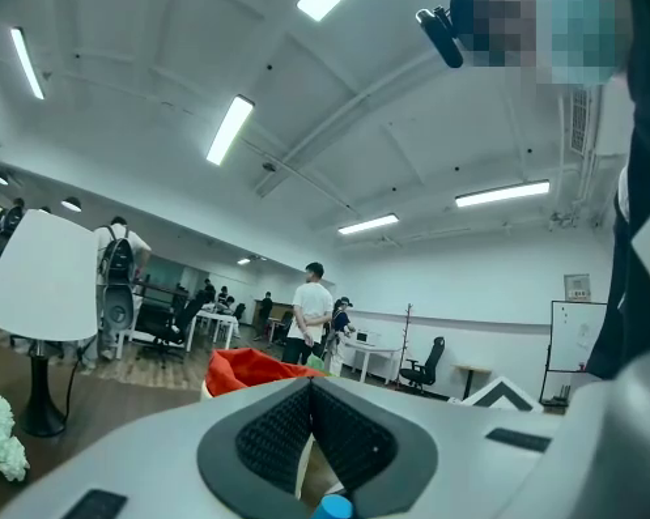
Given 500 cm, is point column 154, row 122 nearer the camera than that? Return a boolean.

True

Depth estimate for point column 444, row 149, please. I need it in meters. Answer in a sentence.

Point column 444, row 149 lies at roughly 2.403 m from the camera.

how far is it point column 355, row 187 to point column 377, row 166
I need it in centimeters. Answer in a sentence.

Measured point to point, point column 355, row 187 and point column 377, row 166 are 65.2 cm apart.

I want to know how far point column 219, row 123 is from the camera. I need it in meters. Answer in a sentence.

Point column 219, row 123 is at a depth of 2.479 m.

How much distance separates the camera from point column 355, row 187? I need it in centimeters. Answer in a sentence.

The camera is separated from point column 355, row 187 by 360.0 cm.

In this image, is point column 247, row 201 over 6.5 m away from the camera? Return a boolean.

False

